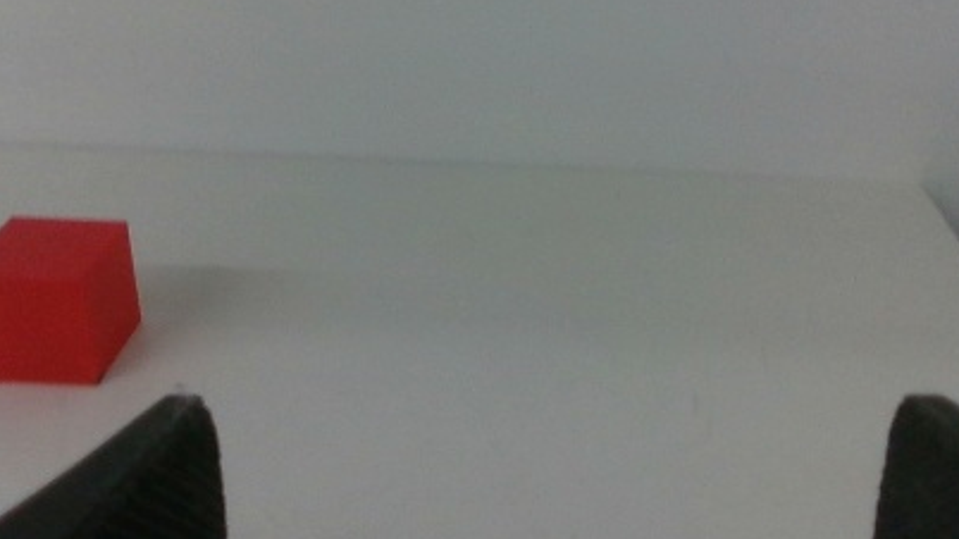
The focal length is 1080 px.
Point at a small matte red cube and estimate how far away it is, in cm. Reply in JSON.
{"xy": [46, 301], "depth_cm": 42.3}
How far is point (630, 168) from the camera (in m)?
0.651
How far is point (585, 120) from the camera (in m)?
0.636
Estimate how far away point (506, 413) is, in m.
0.434
